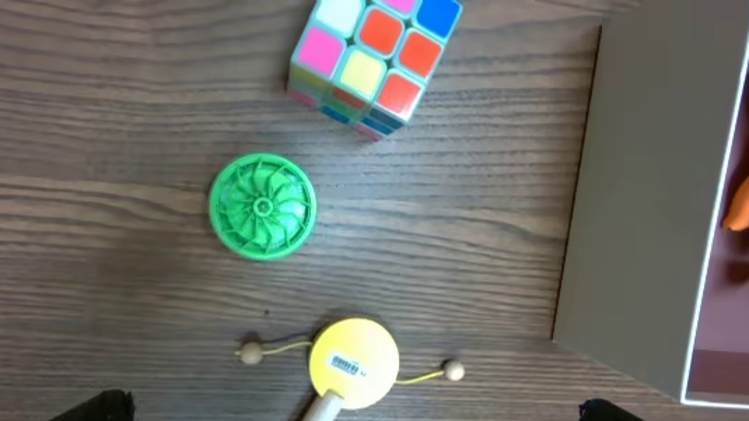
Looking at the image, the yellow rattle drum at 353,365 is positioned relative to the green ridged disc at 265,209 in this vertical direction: down.
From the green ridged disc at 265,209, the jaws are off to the right as seen in the photo.
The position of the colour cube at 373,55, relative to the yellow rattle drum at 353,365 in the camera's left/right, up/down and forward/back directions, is 0.009 meters to the right, 0.142 meters up and 0.061 meters back.
